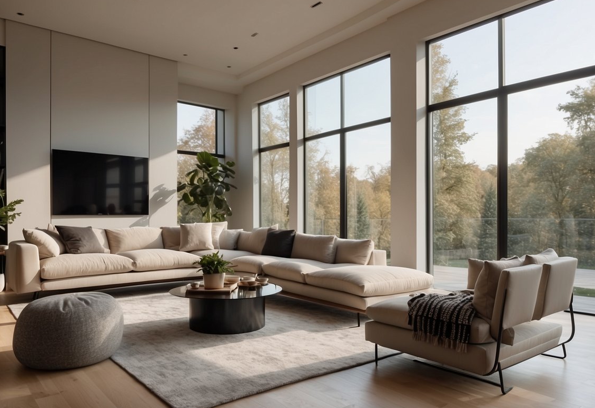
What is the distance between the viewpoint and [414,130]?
5.93m

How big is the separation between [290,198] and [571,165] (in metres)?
4.71

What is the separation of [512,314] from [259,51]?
6.61 meters

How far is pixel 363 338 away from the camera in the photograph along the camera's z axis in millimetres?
3585

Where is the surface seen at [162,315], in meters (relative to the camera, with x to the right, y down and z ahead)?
(-1.36, 1.13, 4.41)

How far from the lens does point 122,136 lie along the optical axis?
24.9 ft

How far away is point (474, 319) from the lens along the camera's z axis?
2.49 meters

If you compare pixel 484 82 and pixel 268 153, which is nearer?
pixel 484 82

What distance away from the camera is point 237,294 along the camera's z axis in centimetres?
372

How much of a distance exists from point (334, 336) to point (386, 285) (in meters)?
0.77

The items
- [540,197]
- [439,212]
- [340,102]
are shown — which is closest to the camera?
[540,197]

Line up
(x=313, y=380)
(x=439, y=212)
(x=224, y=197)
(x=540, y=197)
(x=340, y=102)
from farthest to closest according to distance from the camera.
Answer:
1. (x=224, y=197)
2. (x=340, y=102)
3. (x=439, y=212)
4. (x=540, y=197)
5. (x=313, y=380)

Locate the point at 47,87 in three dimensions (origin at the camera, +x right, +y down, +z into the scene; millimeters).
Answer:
(-3888, -1811, 6773)

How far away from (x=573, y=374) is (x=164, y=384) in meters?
2.51

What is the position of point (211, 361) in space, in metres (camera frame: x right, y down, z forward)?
(-0.59, 1.07, 2.98)

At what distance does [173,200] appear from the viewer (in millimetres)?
8239

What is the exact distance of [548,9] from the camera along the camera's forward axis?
4.80m

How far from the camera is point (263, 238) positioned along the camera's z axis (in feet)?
21.2

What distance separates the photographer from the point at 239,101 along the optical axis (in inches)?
383

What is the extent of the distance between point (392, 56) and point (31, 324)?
545 centimetres

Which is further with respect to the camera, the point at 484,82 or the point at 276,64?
the point at 276,64

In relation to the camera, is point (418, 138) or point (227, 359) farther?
point (418, 138)

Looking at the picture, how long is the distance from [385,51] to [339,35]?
2.89 ft
